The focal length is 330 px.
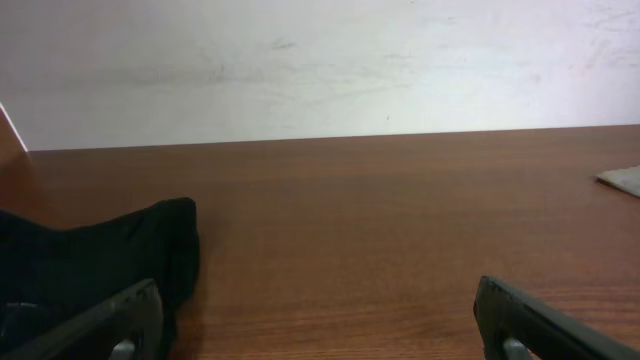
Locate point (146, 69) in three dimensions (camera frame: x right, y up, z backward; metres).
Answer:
(-0.305, 0.194, -0.561)

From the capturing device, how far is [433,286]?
310mm

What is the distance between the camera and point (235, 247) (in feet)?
1.204

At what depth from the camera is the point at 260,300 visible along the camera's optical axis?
302mm

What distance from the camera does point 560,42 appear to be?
1.845 ft

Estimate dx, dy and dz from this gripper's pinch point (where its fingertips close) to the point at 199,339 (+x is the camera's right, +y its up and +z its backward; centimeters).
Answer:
(-10.1, -9.9, -17.4)

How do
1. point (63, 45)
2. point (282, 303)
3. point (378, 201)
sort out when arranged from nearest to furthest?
1. point (282, 303)
2. point (378, 201)
3. point (63, 45)

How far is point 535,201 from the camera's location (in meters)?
0.424

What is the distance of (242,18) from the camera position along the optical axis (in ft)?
1.738

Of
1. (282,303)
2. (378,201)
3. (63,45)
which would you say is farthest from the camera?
(63,45)

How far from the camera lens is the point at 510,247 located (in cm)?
35.3

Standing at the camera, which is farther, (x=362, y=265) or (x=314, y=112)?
(x=314, y=112)

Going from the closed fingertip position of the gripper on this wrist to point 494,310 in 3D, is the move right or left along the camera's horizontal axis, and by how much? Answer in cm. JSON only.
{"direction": "right", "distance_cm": 4.7}

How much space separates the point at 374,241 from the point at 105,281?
26.2 centimetres

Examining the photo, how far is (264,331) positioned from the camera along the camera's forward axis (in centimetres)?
27.4

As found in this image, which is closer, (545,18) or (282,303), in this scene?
(282,303)

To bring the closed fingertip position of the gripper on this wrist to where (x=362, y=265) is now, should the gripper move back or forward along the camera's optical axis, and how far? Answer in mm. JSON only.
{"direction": "forward", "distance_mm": 241}

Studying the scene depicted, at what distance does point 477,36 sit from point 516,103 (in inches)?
6.11

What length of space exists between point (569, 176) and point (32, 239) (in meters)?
0.670

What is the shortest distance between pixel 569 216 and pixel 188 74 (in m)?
0.611

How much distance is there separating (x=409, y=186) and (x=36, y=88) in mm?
662

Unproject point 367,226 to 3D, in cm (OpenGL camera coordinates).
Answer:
(5.5, -5.5, -39.2)

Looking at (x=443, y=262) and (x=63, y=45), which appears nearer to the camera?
(x=443, y=262)

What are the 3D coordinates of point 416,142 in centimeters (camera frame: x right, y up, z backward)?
(17.6, 7.1, -60.0)

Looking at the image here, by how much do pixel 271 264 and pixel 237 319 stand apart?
70mm

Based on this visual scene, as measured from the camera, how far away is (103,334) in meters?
0.070

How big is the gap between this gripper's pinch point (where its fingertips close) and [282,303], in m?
0.220
